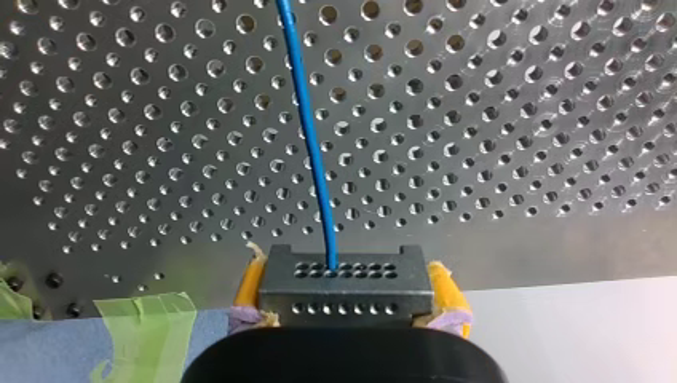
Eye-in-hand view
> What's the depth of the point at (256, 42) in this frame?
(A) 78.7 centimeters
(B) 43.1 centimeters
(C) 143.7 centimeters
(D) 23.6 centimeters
(D)
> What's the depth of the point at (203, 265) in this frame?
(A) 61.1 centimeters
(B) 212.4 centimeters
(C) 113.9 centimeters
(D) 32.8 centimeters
(D)
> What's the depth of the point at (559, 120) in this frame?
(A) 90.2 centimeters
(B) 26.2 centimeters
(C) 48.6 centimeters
(B)
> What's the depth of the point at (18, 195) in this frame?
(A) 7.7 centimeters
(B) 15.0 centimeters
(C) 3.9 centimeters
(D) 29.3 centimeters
(D)
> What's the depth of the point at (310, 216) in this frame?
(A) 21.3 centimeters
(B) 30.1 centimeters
(B)
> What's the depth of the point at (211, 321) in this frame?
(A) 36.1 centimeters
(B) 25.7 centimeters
(A)
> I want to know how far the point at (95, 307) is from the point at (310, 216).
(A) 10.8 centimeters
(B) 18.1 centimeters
(B)
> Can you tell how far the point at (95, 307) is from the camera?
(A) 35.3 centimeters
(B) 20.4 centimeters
(A)
